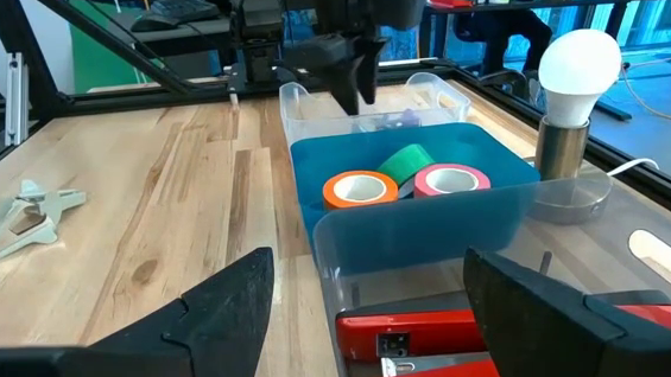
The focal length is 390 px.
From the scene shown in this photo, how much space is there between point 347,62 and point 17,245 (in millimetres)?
348

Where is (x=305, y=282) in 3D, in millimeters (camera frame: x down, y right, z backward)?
(73, -23, -297)

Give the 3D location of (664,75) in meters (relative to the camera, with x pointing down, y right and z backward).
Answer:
(-1.059, 3.072, -3.529)

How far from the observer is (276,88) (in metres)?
0.703

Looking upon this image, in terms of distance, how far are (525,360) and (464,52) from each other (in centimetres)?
365.5

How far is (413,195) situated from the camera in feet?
1.087

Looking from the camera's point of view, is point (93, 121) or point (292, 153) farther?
point (93, 121)

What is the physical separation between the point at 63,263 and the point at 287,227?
0.195 meters

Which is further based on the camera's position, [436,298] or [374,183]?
[374,183]

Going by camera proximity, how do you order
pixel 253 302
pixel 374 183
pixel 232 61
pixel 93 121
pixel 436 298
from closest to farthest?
pixel 253 302 < pixel 436 298 < pixel 374 183 < pixel 93 121 < pixel 232 61

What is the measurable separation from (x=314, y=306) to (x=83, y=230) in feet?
0.822

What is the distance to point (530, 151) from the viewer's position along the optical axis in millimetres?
475

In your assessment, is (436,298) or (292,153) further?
(292,153)

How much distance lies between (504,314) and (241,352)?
0.190 feet

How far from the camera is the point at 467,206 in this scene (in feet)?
0.881

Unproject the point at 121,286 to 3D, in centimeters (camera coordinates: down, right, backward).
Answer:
(7.8, -16.9, -30.2)

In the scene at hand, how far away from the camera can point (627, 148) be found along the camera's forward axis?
235.2cm

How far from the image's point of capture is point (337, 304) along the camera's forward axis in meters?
0.272

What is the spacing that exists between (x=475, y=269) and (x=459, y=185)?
23.3cm

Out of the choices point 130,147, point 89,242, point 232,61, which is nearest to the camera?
point 89,242

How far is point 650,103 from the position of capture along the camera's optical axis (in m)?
2.959

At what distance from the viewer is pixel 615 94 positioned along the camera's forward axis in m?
3.169

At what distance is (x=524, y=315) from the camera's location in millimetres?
77
